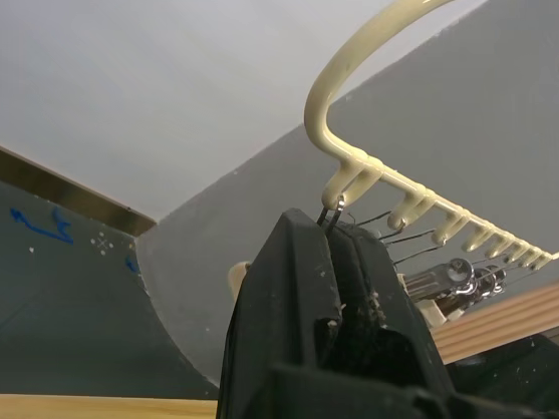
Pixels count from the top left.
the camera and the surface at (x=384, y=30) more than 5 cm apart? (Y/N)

Y.

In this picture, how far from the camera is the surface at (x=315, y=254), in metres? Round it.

Maybe 0.07 m.

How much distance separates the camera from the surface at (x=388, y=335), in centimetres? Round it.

6 cm or so.

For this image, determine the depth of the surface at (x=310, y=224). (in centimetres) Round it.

Roughly 8 cm from the viewpoint.

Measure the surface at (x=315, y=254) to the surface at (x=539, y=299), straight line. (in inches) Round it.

19 in or so.

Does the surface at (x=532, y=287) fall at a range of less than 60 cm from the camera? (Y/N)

Y.

